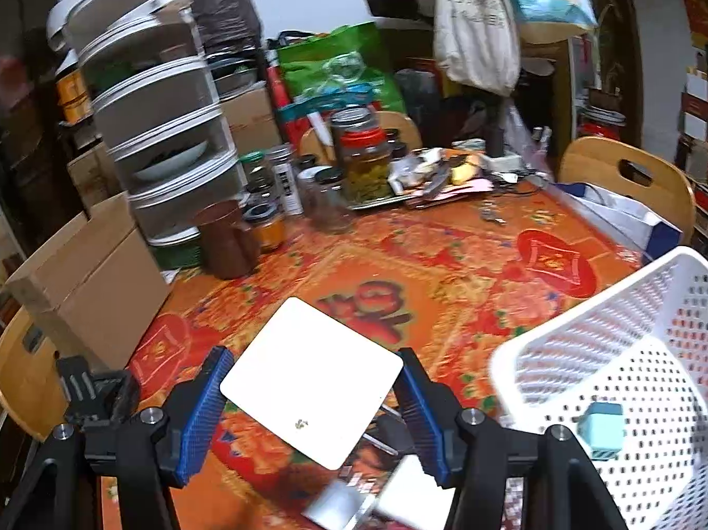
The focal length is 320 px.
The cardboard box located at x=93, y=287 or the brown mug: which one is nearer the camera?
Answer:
Going with the cardboard box.
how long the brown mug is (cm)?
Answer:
It measures roughly 13.1 cm.
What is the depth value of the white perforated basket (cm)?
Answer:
Maybe 19.8 cm.
